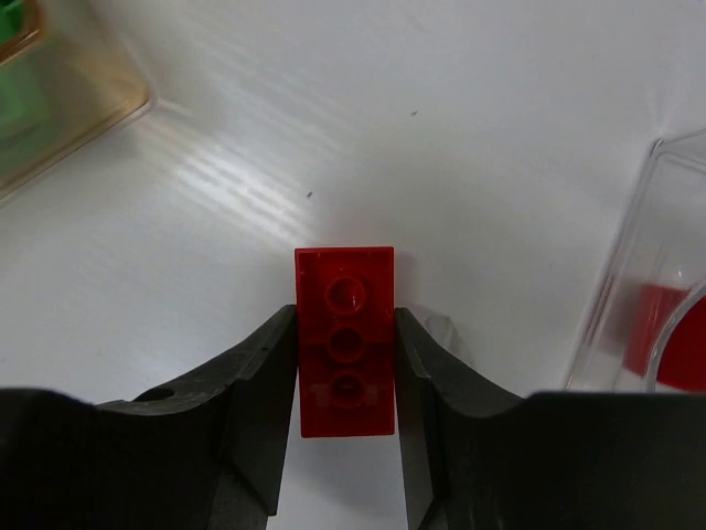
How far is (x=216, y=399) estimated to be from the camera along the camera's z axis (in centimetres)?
6.9

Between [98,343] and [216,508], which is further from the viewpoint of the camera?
[98,343]

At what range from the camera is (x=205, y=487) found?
6.4 cm

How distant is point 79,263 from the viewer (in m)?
0.158

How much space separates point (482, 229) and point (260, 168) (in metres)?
0.086

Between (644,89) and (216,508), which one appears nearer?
(216,508)

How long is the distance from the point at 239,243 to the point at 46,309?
0.250ft

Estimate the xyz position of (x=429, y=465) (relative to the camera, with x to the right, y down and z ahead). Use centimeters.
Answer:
(1.0, 3.0, 6.4)

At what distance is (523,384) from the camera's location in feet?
0.569

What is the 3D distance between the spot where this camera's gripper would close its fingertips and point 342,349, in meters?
0.013

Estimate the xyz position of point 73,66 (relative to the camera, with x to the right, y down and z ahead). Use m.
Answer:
(-0.094, -0.063, 0.139)

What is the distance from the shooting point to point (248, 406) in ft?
0.270

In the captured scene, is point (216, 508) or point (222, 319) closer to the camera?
point (216, 508)

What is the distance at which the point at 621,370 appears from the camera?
0.175 m

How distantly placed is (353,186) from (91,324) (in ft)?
0.365

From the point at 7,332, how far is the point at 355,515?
0.151 metres

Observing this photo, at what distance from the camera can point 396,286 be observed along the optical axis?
16.6cm

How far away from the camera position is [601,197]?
167 millimetres

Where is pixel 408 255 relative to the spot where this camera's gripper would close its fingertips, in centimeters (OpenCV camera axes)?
(2.3, -2.1, 1.6)

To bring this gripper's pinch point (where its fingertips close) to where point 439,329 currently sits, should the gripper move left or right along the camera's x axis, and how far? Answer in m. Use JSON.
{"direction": "right", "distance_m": 0.036}

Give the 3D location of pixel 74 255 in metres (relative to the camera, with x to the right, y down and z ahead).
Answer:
(-0.106, -0.002, 0.158)

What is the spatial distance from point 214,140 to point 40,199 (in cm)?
6.7

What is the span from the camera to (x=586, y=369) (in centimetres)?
17.4

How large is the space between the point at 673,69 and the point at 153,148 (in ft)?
0.646

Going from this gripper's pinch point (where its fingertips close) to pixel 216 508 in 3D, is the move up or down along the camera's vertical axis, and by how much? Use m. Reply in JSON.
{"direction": "down", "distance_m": 0.022}
